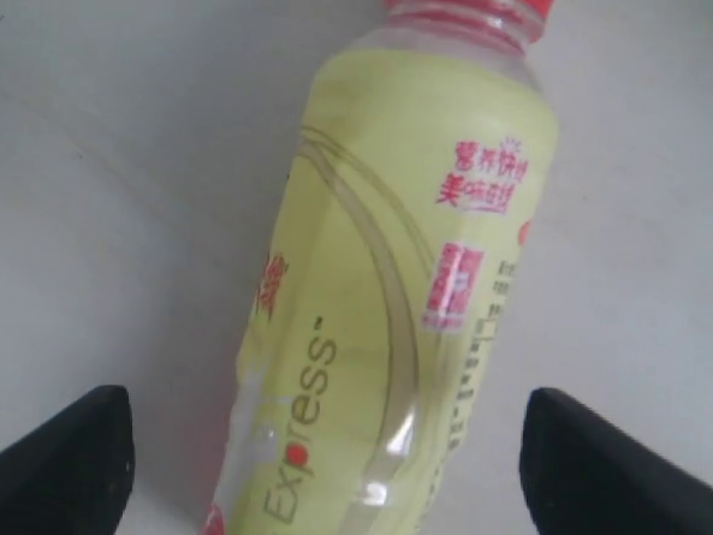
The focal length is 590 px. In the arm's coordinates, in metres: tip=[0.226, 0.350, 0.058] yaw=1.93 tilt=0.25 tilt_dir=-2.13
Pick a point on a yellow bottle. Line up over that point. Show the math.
Yellow bottle: pixel (390, 313)
Spot straight below the gripper: (342, 402)
Error right in the picture ≈ 0.010 m
Error up in the picture ≈ 0.021 m
Picture right, in the arm's axes = (cos(yaw), sin(yaw)) = (cos(1.93), sin(1.93)) = (-0.352, 0.936)
Picture up, in the arm's axes = (-sin(yaw), cos(yaw)) = (-0.936, -0.352)
Move = error right × picture right + error up × picture up = 0.010 × (-0.352, 0.936) + 0.021 × (-0.936, -0.352) = (-0.023, 0.002) m
Goal = tip + move = (0.226, 0.350) + (-0.023, 0.002) = (0.203, 0.352) m
Distance to move = √((-0.023)² + 0.002²) = 0.023 m
Lined up to begin with (within 0.02 m)? 0.023 ≥ 0.02, so no
